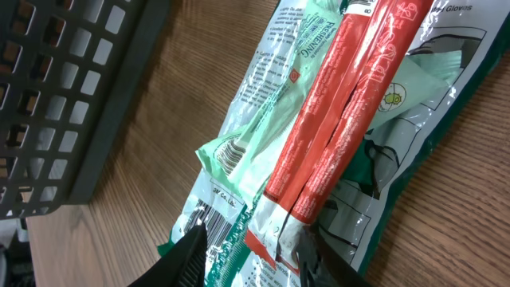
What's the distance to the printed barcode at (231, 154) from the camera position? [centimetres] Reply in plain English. The camera is separated from the printed barcode at (231, 154) by 14.3 centimeters.
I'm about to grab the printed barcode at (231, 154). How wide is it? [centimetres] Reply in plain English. The width across the printed barcode at (231, 154) works out to 1.3 centimeters.
